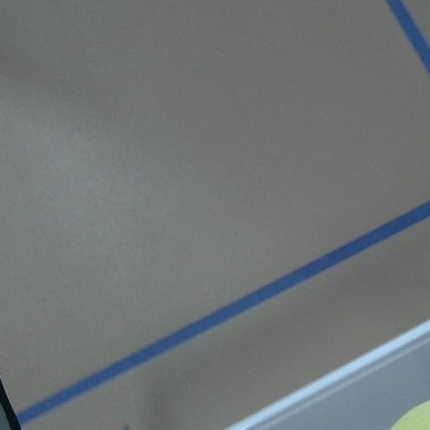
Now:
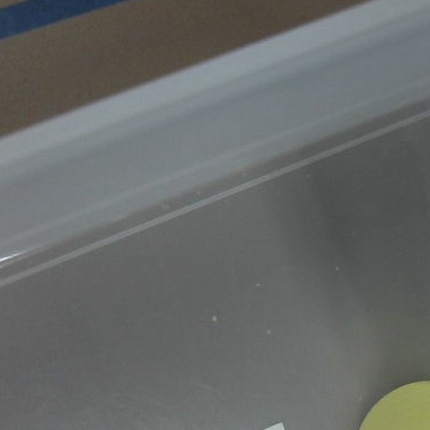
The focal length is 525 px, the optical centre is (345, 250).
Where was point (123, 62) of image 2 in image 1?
[309, 311]
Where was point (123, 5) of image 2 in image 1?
[306, 282]
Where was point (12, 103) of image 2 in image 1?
[259, 339]
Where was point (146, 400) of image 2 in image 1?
out of view
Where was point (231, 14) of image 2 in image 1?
[360, 277]
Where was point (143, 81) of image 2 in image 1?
[319, 320]
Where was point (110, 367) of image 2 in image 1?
out of view
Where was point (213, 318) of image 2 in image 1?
out of view
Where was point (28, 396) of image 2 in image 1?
out of view
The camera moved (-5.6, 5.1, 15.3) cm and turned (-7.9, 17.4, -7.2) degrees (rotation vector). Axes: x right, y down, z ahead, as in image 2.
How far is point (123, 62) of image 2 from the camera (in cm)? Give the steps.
Same point in image 1: (309, 311)
Lens distortion: small
Corrected for the turn = (309, 311) rotated by (7.9, -17.4, 7.2) degrees = (138, 224)
Parallax in y = 224 - 62 = 162 px
Pixels from centre = 224 - 250 = -26 px
Depth = (focal length * move down - pixels from centre * move ahead) / parallax = (525 * 5.1 - (-26) * 15.3) / 162 = (2677.5 - (-397.8)) / 162 = 3075.3 / 162 = 19.0 cm
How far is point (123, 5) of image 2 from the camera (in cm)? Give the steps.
Same point in image 1: (306, 282)
Lens distortion: small
Corrected for the turn = (306, 282) rotated by (7.9, -17.4, 7.2) degrees = (137, 193)
Parallax in y = 193 - 5 = 188 px
Pixels from centre = 193 - 250 = -57 px
Depth = (focal length * move down - pixels from centre * move ahead) / parallax = (525 * 5.1 - (-57) * 15.3) / 188 = (2677.5 - (-872.1)) / 188 = 3549.6 / 188 = 18.9 cm
